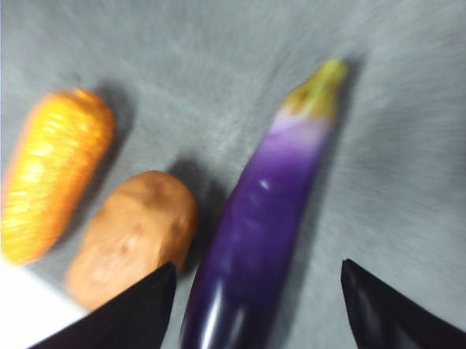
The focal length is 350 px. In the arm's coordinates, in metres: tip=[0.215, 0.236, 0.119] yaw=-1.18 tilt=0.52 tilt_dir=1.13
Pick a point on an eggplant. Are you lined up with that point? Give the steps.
Eggplant: at (260, 236)
Going straight down, the gripper lands at: (314, 238)
Offset right in the picture ≈ -0.018 m
Offset up in the picture ≈ 0.005 m
Picture right, in the arm's axes = (cos(yaw), sin(yaw)) = (cos(-1.18), sin(-1.18)) = (0.381, -0.925)
Picture up, in the arm's axes = (-sin(yaw), cos(yaw)) = (0.925, 0.381)
Move = offset right × picture right + offset up × picture up = -0.018 × (0.381, -0.925) + 0.005 × (0.925, 0.381) = (-0.002, 0.019) m
Goal = tip + move = (0.215, 0.236) + (-0.002, 0.019) = (0.213, 0.255) m
Length of the move = √((-0.002)² + 0.019²) = 0.019 m
Lined up (within 0.02 m)? 0.019 < 0.02, so yes
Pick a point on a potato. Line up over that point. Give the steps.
Potato: at (138, 236)
Going straight down, the gripper lands at: (314, 238)
Offset right in the picture ≈ -0.086 m
Offset up in the picture ≈ 0.002 m
Picture right, in the arm's axes = (cos(yaw), sin(yaw)) = (cos(-1.18), sin(-1.18)) = (0.381, -0.925)
Picture up, in the arm's axes = (-sin(yaw), cos(yaw)) = (0.925, 0.381)
Move = offset right × picture right + offset up × picture up = -0.086 × (0.381, -0.925) + 0.002 × (0.925, 0.381) = (-0.031, 0.080) m
Goal = tip + move = (0.215, 0.236) + (-0.031, 0.080) = (0.184, 0.316) m
Length of the move = √((-0.031)² + 0.080²) = 0.086 m
Lined up already (within 0.02 m)? 0.086 ≥ 0.02, so no
